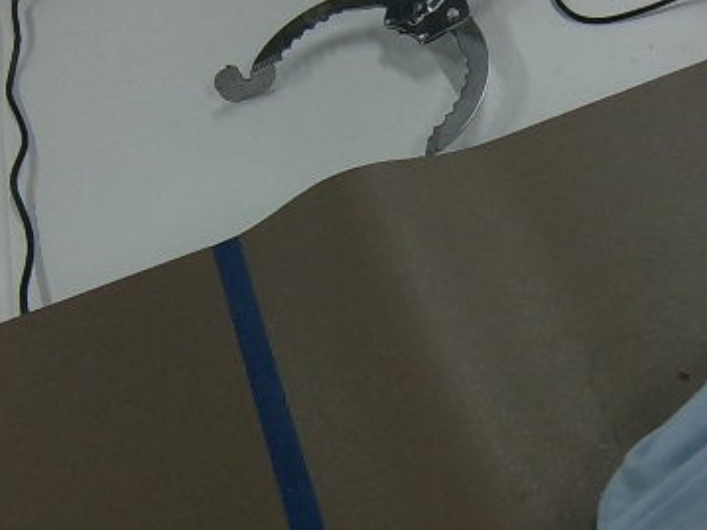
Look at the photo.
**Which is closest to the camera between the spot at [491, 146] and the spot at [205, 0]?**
The spot at [491, 146].

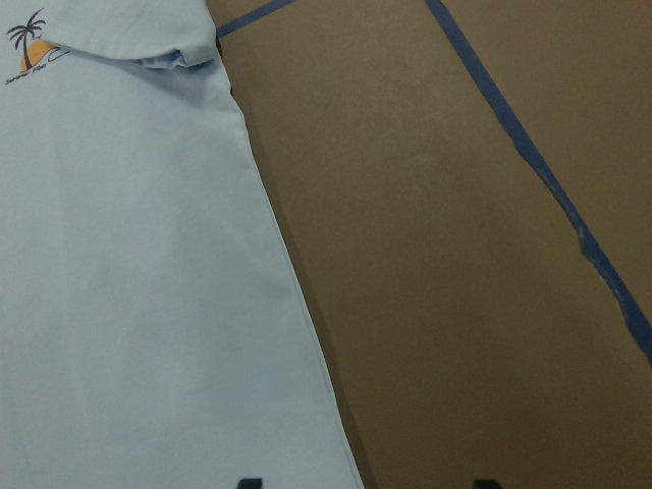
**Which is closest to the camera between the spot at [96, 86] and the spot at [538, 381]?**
The spot at [538, 381].

